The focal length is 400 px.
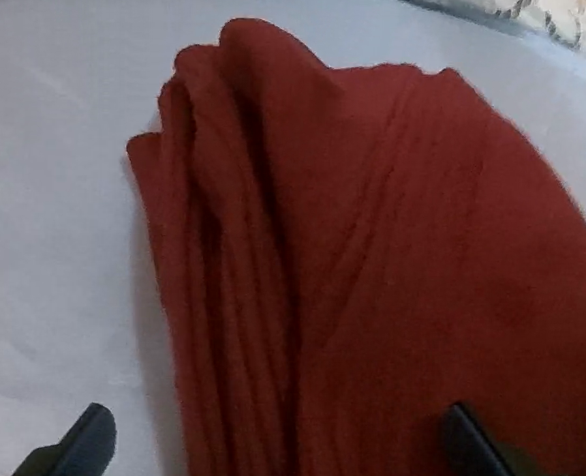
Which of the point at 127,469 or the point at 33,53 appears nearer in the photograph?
the point at 127,469

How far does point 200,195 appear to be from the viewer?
0.160 metres

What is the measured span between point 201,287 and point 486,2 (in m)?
0.691

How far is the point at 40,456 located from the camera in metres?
0.068

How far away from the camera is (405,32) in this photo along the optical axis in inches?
17.24

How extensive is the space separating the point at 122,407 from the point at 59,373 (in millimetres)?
32

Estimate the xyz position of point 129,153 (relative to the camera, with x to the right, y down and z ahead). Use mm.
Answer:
(-91, -49, 210)

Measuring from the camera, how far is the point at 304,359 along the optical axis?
119 mm

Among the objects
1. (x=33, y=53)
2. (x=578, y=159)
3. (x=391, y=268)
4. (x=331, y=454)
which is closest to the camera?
(x=331, y=454)

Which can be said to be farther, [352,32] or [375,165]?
[352,32]

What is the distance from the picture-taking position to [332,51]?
35.3cm

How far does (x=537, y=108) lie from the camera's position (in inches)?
16.23

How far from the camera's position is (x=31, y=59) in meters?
0.273

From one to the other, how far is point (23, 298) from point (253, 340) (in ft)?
0.382

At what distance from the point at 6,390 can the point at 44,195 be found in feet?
0.362

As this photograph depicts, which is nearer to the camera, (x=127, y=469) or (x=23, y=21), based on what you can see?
(x=127, y=469)

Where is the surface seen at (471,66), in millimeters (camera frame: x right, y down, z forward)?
(216, -213, 425)

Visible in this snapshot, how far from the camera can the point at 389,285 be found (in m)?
0.124

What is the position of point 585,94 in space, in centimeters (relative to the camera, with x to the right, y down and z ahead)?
(50.5, -26.5, 53.1)

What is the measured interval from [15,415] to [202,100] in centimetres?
15.7

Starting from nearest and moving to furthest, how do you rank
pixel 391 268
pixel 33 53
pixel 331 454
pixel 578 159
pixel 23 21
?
1. pixel 331 454
2. pixel 391 268
3. pixel 33 53
4. pixel 23 21
5. pixel 578 159

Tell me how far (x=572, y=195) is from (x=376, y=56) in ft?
0.765

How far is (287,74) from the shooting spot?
0.158m
